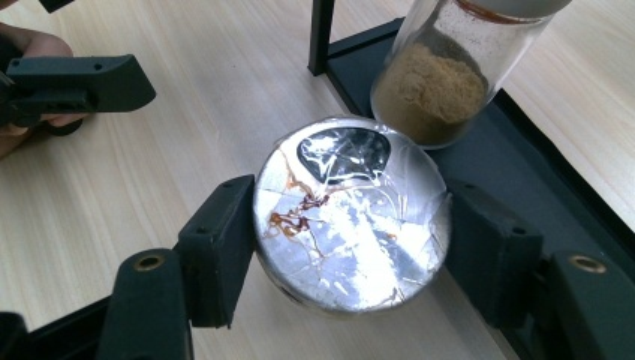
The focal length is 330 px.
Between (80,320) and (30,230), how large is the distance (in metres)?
0.208

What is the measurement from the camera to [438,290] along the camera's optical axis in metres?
0.217

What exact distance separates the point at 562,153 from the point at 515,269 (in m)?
0.244

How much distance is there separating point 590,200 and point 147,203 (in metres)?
0.322

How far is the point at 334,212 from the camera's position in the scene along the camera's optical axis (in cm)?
8.6

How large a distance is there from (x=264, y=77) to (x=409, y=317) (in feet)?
0.698

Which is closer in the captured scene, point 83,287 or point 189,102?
point 83,287

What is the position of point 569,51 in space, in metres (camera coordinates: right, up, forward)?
(0.236, 0.119, 0.302)

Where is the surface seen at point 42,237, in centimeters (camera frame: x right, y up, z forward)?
(-17.9, -3.8, 21.1)

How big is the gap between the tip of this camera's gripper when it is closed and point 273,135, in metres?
0.150

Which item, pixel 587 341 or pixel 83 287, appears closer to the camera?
pixel 587 341

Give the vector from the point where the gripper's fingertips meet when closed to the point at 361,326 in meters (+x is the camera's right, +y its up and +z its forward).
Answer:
(0.020, -0.086, 0.093)

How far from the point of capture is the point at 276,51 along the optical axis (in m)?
0.286

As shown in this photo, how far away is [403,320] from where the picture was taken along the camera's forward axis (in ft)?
0.684

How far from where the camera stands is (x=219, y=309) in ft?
0.238

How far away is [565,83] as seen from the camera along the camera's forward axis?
28.6cm

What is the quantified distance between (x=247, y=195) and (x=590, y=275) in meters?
0.079

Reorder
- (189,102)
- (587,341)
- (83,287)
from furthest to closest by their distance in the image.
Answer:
(189,102) → (83,287) → (587,341)

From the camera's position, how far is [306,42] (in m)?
0.292

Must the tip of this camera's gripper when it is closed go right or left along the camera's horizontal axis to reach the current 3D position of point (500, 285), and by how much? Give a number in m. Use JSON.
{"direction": "right", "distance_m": 0.032}

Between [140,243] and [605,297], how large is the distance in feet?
0.756

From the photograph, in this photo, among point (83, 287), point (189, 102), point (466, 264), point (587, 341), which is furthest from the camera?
point (189, 102)

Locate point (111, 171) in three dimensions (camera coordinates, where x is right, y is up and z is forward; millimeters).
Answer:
(-147, 6, 232)

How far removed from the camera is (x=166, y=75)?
0.879ft

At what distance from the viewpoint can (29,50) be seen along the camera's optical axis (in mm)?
199

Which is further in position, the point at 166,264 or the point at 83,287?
the point at 83,287

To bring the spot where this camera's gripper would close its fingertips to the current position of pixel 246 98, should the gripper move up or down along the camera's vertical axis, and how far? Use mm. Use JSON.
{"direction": "up", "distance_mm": 72}
